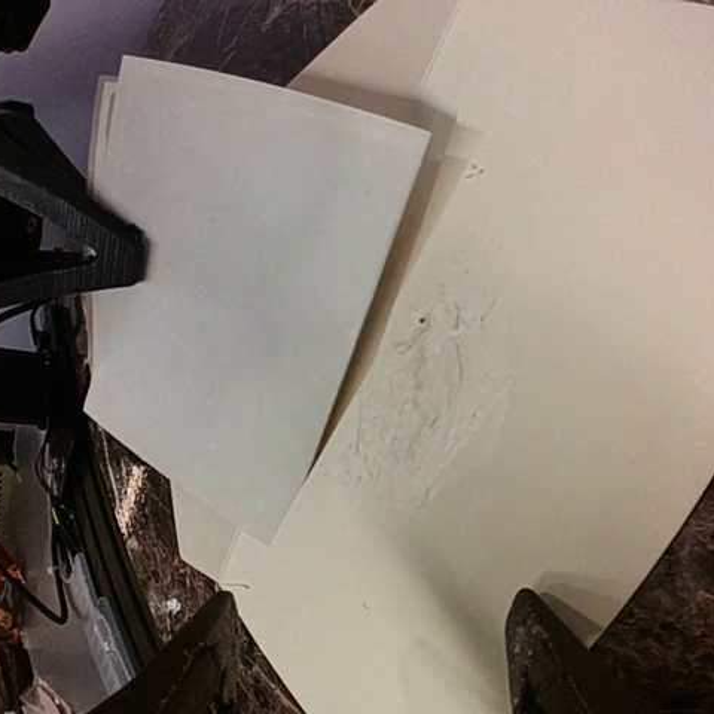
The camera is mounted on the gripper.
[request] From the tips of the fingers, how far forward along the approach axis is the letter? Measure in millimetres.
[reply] about 72mm
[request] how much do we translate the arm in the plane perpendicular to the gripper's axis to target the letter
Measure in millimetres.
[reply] left by 36mm; up by 47mm
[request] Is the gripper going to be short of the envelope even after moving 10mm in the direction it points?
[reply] yes
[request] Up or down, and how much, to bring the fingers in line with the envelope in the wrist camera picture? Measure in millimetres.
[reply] up by 64mm
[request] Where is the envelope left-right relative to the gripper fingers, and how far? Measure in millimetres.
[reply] right by 49mm
